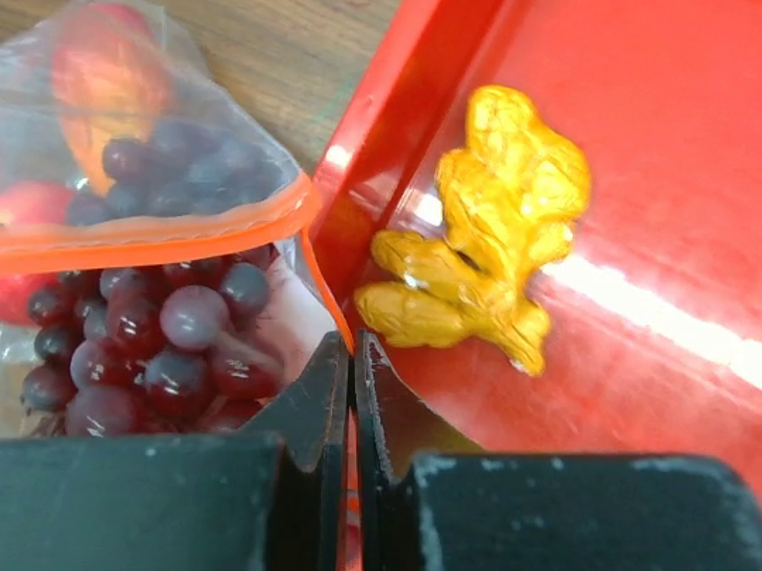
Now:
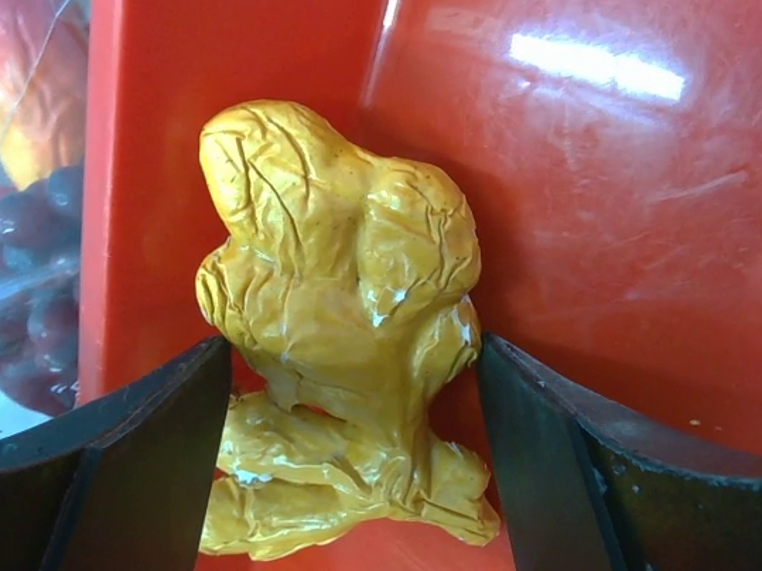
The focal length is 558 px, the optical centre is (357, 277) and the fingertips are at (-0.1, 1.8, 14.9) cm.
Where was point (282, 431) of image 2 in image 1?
[444, 261]
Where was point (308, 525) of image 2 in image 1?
[439, 321]
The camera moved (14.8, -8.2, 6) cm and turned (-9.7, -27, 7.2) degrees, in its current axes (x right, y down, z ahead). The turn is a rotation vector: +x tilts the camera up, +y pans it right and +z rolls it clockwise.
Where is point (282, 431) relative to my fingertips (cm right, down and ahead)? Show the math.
Same point in image 1: (444, 261)
Lens distortion: small
With the camera's turn undone = (444, 261) rotated by (9.7, 27, -7.2) degrees = (756, 116)
Disparity in x = 756 - 282 = 474 px
Pixels from centre = 756 - 357 = 399 px
Depth = (focal length * move right - pixels from centre * move ahead) / disparity = (558 * 14.8 - 399 * 6) / 474 = (8258.4 - 2394) / 474 = 5864.4 / 474 = 12.4 cm
Right of the camera = (x - centre x) * depth / focal length = (282 - 357) * 12.4 / 558 = -1.7 cm
Down from the camera = (y - centre y) * depth / focal length = (431 - 277) * 12.4 / 558 = 3.4 cm
From the fingertips = (right, down, depth) - fingertips = (-1.7, 3.4, 12.4) - (-0.1, 1.8, 14.9) = (-1.6, 1.6, -2.5) cm
If I closed now, would that point be between the fingertips? maybe
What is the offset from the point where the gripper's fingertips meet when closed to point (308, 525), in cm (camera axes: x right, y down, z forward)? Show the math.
Same point in image 1: (439, 321)
Lens distortion: small
With the camera's turn undone = (439, 321) rotated by (9.7, 27, -7.2) degrees = (753, 192)
Disparity in x = 753 - 308 = 445 px
Pixels from centre = 753 - 357 = 396 px
Depth = (focal length * move right - pixels from centre * move ahead) / disparity = (558 * 14.8 - 396 * 6) / 445 = (8258.4 - 2376) / 445 = 5882.4 / 445 = 13.2 cm
Right of the camera = (x - centre x) * depth / focal length = (308 - 357) * 13.2 / 558 = -1.2 cm
Down from the camera = (y - centre y) * depth / focal length = (525 - 277) * 13.2 / 558 = 5.9 cm
From the fingertips = (right, down, depth) - fingertips = (-1.2, 5.9, 13.2) - (-0.1, 1.8, 14.9) = (-1.1, 4.1, -1.7) cm
If I closed now, would that point be between the fingertips? maybe
